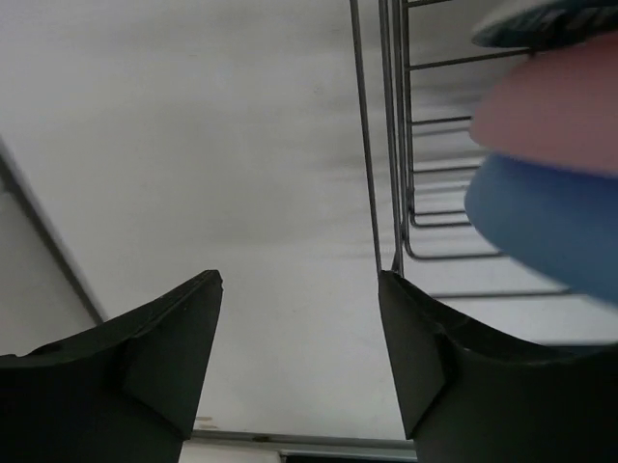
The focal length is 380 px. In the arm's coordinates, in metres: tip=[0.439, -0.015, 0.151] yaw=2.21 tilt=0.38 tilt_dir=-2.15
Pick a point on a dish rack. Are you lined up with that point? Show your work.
Dish rack: pixel (410, 217)
Going straight down, the gripper lands at: (329, 164)
Error right in the picture ≈ 0.060 m
Error up in the picture ≈ -0.037 m
Picture right, in the arm's axes = (cos(yaw), sin(yaw)) = (cos(2.21), sin(2.21)) = (-0.597, 0.803)
Picture up, in the arm's axes = (-sin(yaw), cos(yaw)) = (-0.803, -0.597)
Move = error right × picture right + error up × picture up = 0.060 × (-0.597, 0.803) + (-0.037) × (-0.803, -0.597) = (-0.006, 0.070) m
New position = tip + move = (0.439, -0.015) + (-0.006, 0.070) = (0.433, 0.055) m
Length of the move = √((-0.006)² + 0.070²) = 0.070 m
Lined up (within 0.02 m)? 0.070 ≥ 0.02, so no
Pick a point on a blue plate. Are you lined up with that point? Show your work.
Blue plate: pixel (550, 217)
Going straight down, the gripper lands at: (329, 164)
Error right in the picture ≈ 0.076 m
Error up in the picture ≈ 0.041 m, ignoring height (the point only appears below the landing spot because of the viewpoint)
Picture right, in the arm's axes = (cos(yaw), sin(yaw)) = (cos(2.21), sin(2.21)) = (-0.597, 0.803)
Picture up, in the arm's axes = (-sin(yaw), cos(yaw)) = (-0.803, -0.597)
Move = error right × picture right + error up × picture up = 0.076 × (-0.597, 0.803) + 0.041 × (-0.803, -0.597) = (-0.078, 0.037) m
New position = tip + move = (0.439, -0.015) + (-0.078, 0.037) = (0.361, 0.022) m
Length of the move = √((-0.078)² + 0.037²) = 0.086 m
Lined up (within 0.02 m)? 0.086 ≥ 0.02, so no
